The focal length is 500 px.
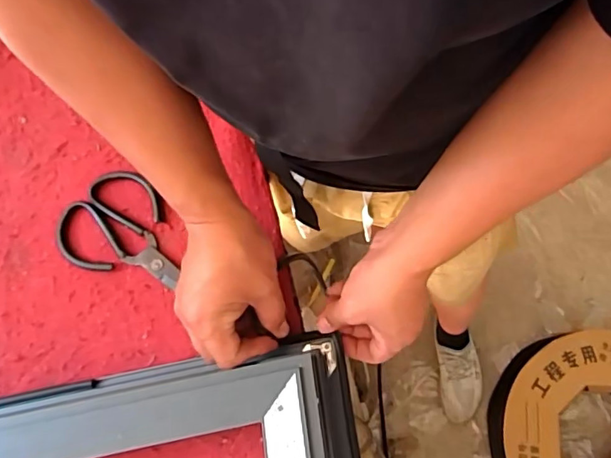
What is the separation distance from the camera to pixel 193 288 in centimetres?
45.8

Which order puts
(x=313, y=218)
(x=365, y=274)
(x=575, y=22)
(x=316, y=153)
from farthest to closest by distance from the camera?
(x=313, y=218), (x=365, y=274), (x=316, y=153), (x=575, y=22)

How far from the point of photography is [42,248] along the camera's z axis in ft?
2.000

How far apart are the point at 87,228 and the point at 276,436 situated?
12.63 inches

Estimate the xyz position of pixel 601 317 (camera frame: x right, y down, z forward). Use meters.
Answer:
(0.773, 0.235, 1.209)

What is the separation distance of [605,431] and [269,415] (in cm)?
106.5

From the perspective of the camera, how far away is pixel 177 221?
23.11 inches

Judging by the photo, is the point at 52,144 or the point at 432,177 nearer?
the point at 432,177

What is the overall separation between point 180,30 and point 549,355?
3.600 ft

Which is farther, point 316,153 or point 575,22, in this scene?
point 316,153

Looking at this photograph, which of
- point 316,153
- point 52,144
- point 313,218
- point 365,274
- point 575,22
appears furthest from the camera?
point 52,144

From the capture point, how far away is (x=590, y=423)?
114.9 centimetres

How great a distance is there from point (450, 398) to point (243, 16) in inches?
43.61

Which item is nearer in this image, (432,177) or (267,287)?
(432,177)

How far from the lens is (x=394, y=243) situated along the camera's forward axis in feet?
1.373

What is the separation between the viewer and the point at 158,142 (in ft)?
1.370

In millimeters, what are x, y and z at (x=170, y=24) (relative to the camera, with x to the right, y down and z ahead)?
(-75, -117, 299)

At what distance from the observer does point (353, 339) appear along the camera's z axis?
0.517m

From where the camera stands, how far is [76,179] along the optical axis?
2.058 ft

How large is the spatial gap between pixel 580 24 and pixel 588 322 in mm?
1142

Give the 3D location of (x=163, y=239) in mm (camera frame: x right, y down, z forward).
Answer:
(-149, 10, 584)

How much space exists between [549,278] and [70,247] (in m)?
1.131

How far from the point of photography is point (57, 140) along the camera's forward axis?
0.652 meters
